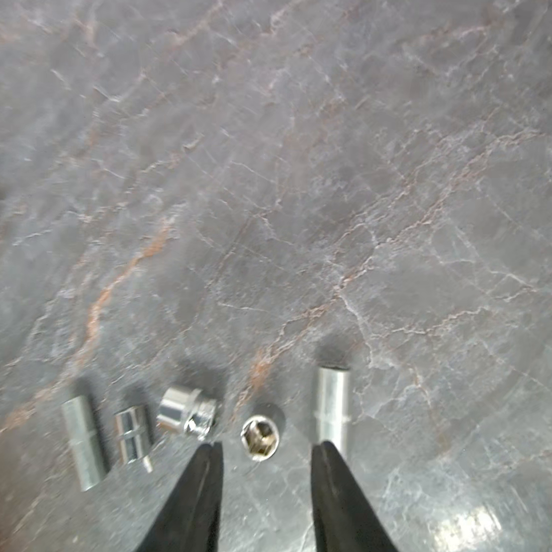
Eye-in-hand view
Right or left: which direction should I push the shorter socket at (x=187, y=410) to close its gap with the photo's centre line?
right

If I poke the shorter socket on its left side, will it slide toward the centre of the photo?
yes

